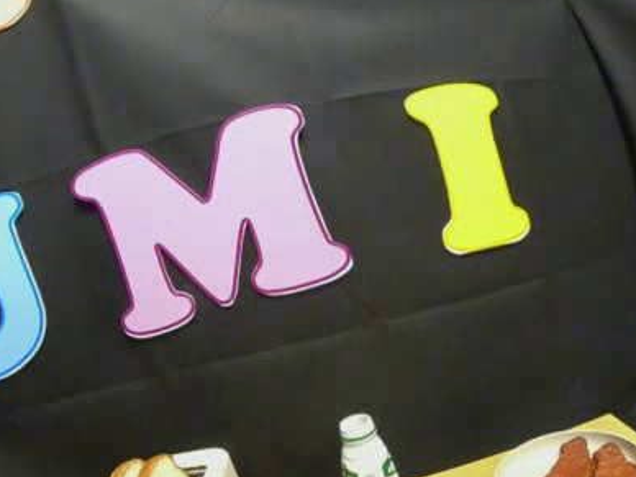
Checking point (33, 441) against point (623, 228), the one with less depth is point (33, 441).
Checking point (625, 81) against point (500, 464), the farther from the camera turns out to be point (625, 81).
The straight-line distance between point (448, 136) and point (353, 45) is 21.2 centimetres.
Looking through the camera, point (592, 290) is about 84.5 centimetres away.
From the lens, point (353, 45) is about 77.1 centimetres away.
